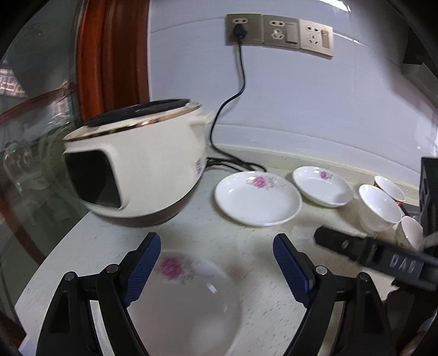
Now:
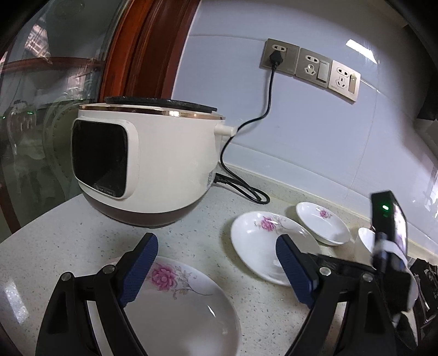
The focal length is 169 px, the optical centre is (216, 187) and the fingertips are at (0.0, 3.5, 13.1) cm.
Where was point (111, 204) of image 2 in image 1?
[115, 215]
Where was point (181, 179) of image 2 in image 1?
[168, 176]
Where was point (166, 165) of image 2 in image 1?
[150, 169]
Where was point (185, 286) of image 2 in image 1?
[190, 272]
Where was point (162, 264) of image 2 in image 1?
[168, 257]
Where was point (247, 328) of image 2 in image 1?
[252, 302]
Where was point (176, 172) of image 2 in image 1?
[162, 172]
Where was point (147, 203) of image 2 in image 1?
[145, 206]
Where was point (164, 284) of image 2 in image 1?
[173, 273]
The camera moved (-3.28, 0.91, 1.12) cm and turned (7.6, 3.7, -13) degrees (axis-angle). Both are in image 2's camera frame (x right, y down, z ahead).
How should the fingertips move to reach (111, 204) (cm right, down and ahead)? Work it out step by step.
In image 1: (115, 215)
Lens distortion: too large to triangulate
Estimated depth ≈ 18.1 cm
Right of the camera ≈ -13.0 cm
Down from the camera ≈ 2.2 cm
Offset = (right, down, depth) - fingertips = (-13.0, 2.2, 18.1) - (0.0, 3.5, 13.1) = (-13.0, -1.3, 5.0) cm
Would closing now pinch that exact spot? no
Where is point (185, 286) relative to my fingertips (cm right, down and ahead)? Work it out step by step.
In image 1: (190, 272)
Lens distortion: noticeable, but triangulation still works here
Corrected for the turn = (190, 272) rotated by (-7.6, -3.7, 13) degrees = (153, 293)
Disparity in x = 153 - 185 = -32 px
Pixels from centre = 153 - 216 = -63 px
Depth = (focal length × move right - pixels from centre × move ahead) / disparity = (169 × (-3.28) - (-63) × 1.12) / (-32) = (-554.32 - (-70.56)) / (-32) = -483.76 / (-32) = 15.1 cm
Right of the camera ≈ -3.2 cm
Down from the camera ≈ 10.2 cm
Offset = (right, down, depth) - fingertips = (-3.2, 10.2, 15.1) - (0.0, 3.5, 13.1) = (-3.2, 6.7, 2.0) cm
Would closing now pinch that exact spot? no
